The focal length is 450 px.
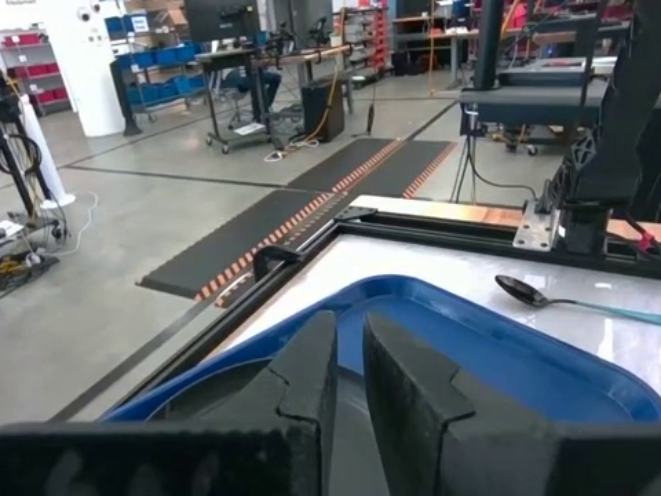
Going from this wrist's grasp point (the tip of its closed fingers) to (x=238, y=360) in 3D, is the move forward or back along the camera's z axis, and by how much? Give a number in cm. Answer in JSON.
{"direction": "forward", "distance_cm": 38.7}

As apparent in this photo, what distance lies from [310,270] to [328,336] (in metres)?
0.62

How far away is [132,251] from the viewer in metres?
2.82

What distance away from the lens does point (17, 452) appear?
0.03m

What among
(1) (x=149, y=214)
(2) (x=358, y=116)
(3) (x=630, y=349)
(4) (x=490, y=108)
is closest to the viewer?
(3) (x=630, y=349)

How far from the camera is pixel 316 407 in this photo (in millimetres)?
61

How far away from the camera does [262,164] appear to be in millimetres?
4172

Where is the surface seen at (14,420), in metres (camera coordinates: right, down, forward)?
(-1.205, 0.658, 1.616)

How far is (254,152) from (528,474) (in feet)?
15.50

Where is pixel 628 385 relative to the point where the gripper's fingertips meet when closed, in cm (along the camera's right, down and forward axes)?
(26.4, 10.4, 30.2)

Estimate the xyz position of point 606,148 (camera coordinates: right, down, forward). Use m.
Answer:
(0.311, -0.113, 0.517)

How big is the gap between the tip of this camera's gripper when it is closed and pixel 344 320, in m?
0.47

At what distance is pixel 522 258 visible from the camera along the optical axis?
0.68m

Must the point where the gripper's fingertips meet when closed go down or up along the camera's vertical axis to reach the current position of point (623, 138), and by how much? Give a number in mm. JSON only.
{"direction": "up", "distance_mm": 140}

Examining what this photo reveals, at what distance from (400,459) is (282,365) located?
2.5cm

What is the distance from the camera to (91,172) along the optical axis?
449.1cm

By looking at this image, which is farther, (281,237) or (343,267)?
(281,237)

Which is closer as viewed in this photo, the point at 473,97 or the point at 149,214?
the point at 473,97

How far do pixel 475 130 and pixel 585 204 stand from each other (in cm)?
71.6

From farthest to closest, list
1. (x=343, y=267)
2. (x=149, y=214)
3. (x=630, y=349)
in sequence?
(x=149, y=214), (x=343, y=267), (x=630, y=349)

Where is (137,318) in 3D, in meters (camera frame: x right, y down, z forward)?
(-0.960, 0.351, 2.153)

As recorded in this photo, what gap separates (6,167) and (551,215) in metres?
3.55

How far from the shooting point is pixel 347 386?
44.9 centimetres

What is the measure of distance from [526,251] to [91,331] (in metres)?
2.07

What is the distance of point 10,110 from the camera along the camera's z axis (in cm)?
270.5

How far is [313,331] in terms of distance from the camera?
0.09 meters
